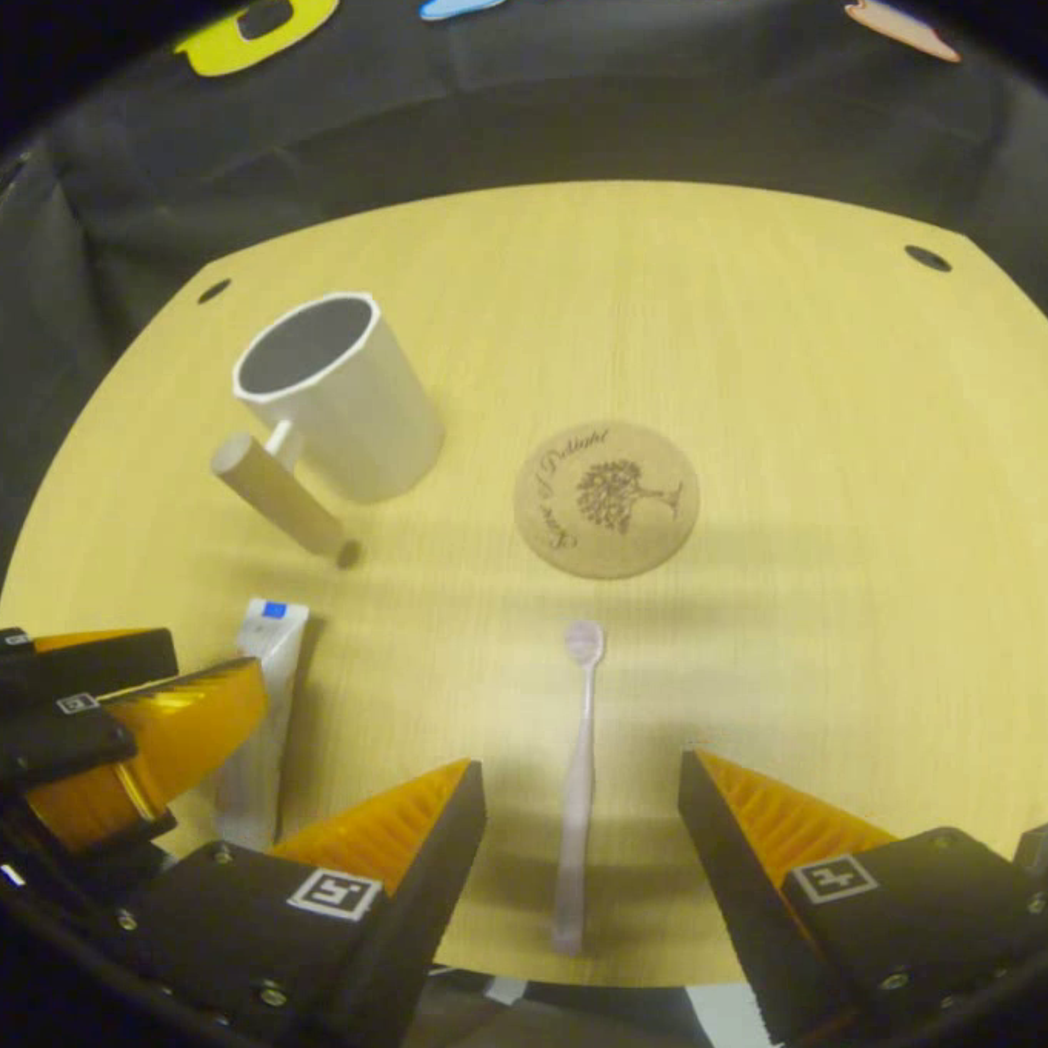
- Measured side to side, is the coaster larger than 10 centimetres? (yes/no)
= No
